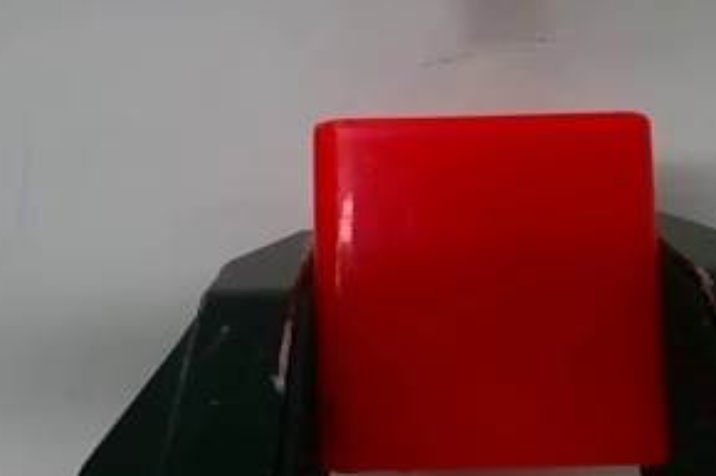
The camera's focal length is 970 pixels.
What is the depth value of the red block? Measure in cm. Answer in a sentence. The distance from the camera to the red block is 8.1 cm.
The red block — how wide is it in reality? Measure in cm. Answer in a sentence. Side to side, the width of the red block is about 2.9 cm.
